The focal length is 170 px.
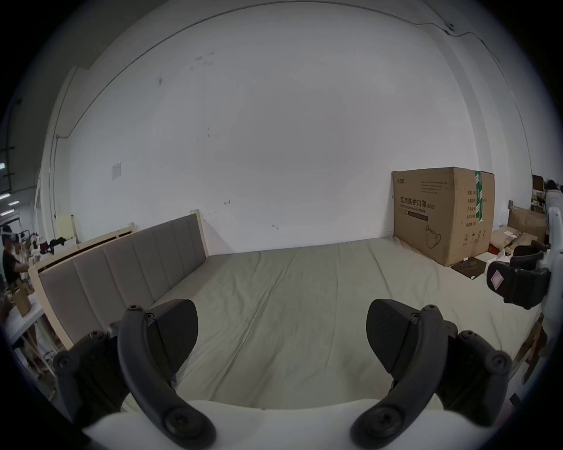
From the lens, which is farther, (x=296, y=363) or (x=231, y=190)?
(x=231, y=190)

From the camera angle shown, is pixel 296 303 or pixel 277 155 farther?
pixel 277 155

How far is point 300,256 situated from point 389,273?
1.738 feet

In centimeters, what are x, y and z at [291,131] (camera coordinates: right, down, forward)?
(6.4, -64.9, 103.1)

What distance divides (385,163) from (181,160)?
5.132ft

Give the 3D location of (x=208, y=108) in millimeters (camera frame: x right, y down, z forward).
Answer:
(-574, -917, 1013)

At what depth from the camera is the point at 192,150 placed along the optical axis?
1095 millimetres

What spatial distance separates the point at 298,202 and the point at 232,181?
497 millimetres

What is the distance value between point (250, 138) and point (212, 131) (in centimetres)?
31.8

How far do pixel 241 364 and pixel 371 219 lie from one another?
3.872ft

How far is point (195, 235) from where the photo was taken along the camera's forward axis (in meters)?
1.095

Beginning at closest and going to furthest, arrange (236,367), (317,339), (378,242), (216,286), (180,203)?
(236,367) → (317,339) → (216,286) → (378,242) → (180,203)

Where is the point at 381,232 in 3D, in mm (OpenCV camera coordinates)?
(769, 51, 1140)

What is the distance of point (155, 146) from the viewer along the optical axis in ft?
3.589

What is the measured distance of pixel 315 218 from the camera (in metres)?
1.152

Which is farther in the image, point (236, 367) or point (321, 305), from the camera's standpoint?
point (321, 305)

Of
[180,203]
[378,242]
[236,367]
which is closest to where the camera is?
[236,367]

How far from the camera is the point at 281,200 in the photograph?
3.741 ft

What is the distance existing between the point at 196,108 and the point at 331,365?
1.687 metres

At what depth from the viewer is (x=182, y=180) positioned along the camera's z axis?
114.8 centimetres

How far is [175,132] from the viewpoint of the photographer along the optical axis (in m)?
1.064

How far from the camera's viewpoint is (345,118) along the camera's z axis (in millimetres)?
973

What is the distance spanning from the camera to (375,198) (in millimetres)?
1089
